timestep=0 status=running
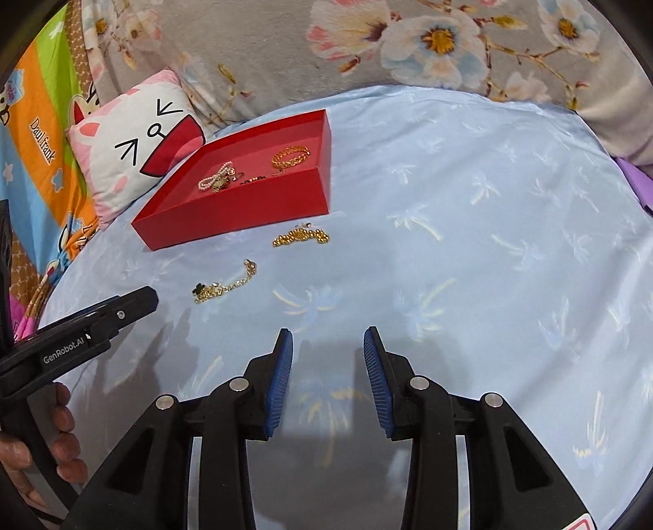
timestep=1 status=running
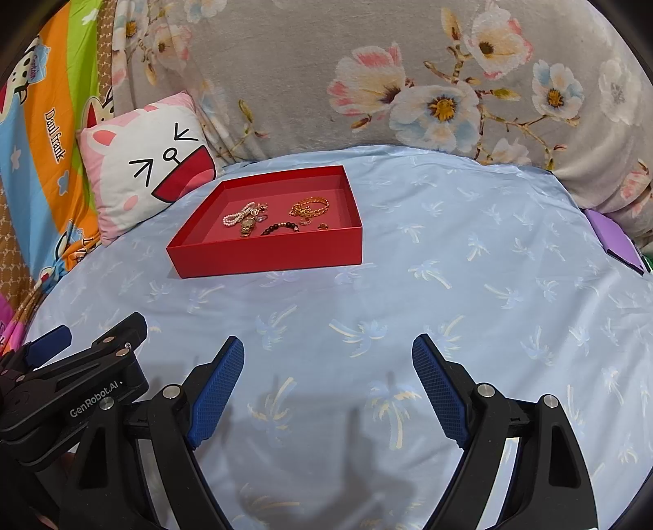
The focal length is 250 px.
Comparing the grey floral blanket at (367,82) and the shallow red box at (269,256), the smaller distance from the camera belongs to the shallow red box.
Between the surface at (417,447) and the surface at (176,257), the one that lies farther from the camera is the surface at (176,257).
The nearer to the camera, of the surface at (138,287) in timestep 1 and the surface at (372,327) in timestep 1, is the surface at (372,327) in timestep 1.
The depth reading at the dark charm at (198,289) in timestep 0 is 0.207 metres.
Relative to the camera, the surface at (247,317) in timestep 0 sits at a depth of 0.177 metres.
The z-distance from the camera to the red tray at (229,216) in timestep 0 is 0.237 metres.
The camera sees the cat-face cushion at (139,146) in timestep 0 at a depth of 0.402 metres.
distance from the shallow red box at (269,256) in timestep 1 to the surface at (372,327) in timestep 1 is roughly 0.140 metres
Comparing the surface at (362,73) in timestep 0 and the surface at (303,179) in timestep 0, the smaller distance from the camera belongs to the surface at (303,179) in timestep 0.
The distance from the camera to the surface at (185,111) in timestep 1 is 0.503 metres.
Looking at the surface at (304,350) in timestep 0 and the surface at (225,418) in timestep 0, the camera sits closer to the surface at (225,418) in timestep 0.
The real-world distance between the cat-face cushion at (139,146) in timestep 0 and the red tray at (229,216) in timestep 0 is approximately 0.437 metres.
